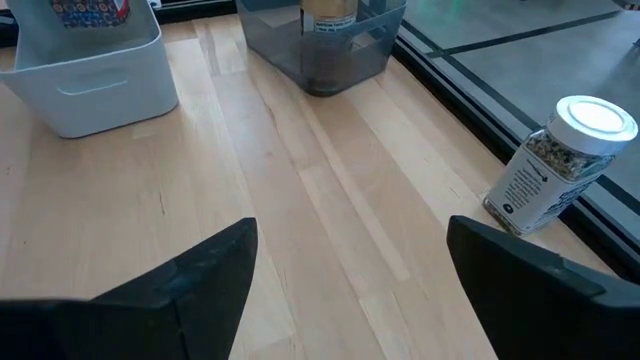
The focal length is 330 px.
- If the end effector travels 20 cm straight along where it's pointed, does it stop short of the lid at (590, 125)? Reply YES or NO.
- NO.
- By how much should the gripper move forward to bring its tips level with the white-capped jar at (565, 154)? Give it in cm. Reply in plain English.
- In the gripper's forward direction, the gap from the tips to the white-capped jar at (565, 154) measures 10.7 cm.
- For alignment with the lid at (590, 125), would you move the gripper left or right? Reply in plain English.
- Compared with the jaws, the lid at (590, 125) is off to the right.
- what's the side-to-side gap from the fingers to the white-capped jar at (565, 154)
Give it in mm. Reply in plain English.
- The lateral offset of the white-capped jar at (565, 154) from the gripper fingertips is 148 mm to the right.
